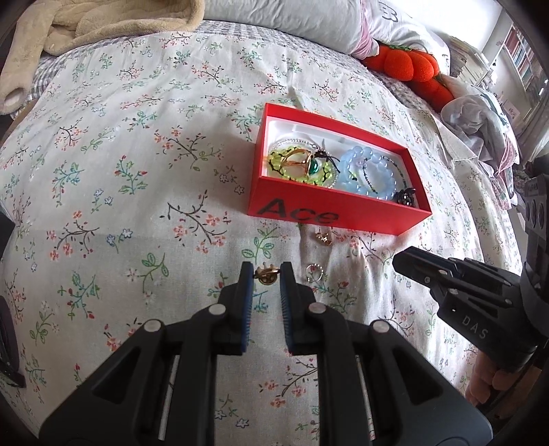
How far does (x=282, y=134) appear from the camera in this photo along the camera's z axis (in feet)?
0.617

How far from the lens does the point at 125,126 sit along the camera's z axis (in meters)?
0.189

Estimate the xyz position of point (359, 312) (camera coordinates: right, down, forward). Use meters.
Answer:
(0.083, 0.084, 0.157)

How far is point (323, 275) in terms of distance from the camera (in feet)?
0.576

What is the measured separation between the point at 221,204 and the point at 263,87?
247 mm

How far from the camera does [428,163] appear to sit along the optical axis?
0.324 m

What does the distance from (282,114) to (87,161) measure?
0.682 feet

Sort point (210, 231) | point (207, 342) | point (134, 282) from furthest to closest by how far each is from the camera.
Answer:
point (210, 231) > point (134, 282) > point (207, 342)

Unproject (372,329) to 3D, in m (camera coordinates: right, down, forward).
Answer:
(0.040, 0.042, 0.063)

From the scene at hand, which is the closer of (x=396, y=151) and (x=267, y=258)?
(x=267, y=258)

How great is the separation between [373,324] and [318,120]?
185 mm

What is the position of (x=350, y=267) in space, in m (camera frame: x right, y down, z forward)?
(0.078, 0.047, 0.178)

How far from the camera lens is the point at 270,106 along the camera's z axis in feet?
0.592

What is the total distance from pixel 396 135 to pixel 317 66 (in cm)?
22.0

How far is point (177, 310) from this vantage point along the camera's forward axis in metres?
0.132

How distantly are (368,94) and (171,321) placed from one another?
0.509 meters

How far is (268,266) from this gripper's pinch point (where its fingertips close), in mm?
37

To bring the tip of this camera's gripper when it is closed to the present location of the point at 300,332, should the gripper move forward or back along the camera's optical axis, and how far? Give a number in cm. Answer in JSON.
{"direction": "back", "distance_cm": 6.2}

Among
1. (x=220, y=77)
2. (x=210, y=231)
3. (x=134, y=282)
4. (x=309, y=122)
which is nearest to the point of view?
(x=134, y=282)

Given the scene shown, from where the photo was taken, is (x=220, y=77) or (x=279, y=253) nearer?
(x=279, y=253)

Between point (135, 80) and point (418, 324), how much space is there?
52.6cm

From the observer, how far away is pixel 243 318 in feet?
0.246

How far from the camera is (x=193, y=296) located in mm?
140

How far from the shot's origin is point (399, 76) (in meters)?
0.536

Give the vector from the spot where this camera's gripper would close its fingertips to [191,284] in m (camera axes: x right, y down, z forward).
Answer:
(-0.054, 0.015, 0.013)

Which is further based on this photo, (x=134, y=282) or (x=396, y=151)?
(x=396, y=151)

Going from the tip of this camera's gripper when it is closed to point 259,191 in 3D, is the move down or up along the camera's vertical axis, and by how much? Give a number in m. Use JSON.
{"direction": "up", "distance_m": 0.052}
